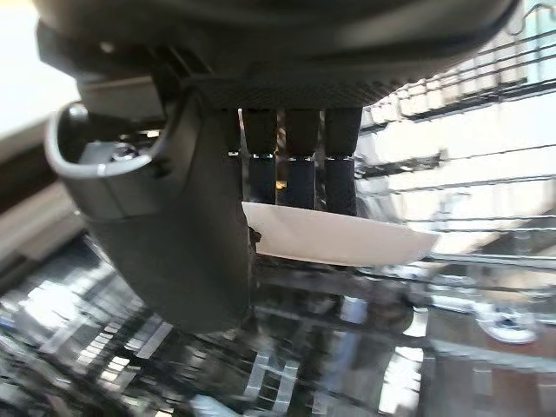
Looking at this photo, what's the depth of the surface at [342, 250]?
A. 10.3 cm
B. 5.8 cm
A.
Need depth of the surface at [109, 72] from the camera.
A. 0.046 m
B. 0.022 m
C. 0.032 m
A.
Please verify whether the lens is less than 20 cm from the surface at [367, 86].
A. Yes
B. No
A.
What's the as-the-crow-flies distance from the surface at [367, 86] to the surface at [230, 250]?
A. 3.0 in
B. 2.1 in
B.
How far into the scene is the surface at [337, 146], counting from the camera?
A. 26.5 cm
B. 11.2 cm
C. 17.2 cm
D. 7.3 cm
B.
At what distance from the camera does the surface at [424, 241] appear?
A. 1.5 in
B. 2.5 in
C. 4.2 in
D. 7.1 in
C.
